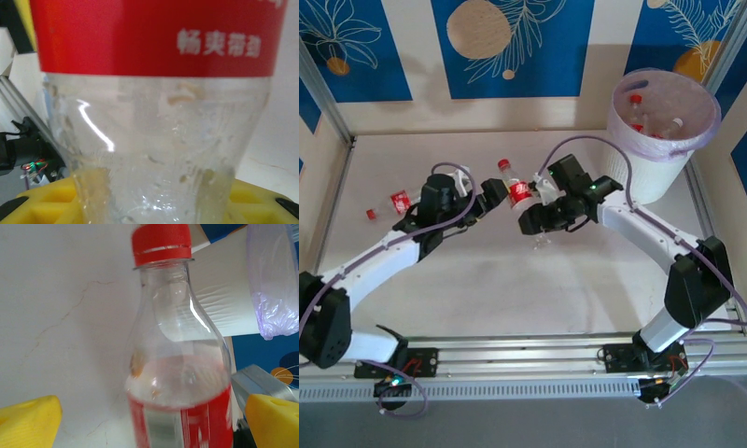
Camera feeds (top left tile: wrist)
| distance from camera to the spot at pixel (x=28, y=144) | 41.7 cm. |
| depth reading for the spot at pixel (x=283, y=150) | 19.1 cm. |
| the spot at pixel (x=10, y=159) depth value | 37.8 cm. |
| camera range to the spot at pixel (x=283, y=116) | 19.0 cm. |
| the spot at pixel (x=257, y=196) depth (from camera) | 6.6 cm. |
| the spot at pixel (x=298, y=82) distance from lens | 18.3 cm. |
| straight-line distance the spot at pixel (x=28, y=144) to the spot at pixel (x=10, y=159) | 4.8 cm. |
